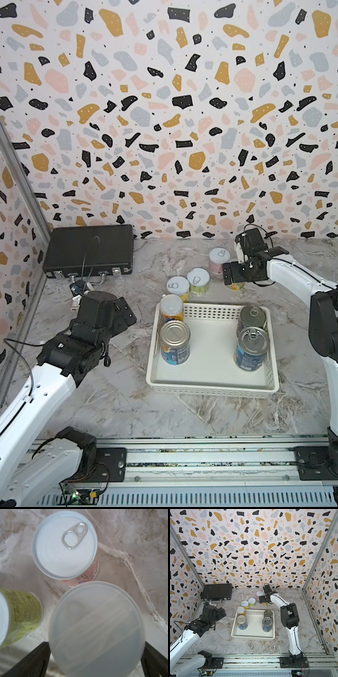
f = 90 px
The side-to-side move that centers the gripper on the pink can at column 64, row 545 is 0.036 m to the left.
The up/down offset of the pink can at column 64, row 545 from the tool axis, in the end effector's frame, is 0.085 m up.
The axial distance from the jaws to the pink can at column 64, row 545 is 0.056 m.
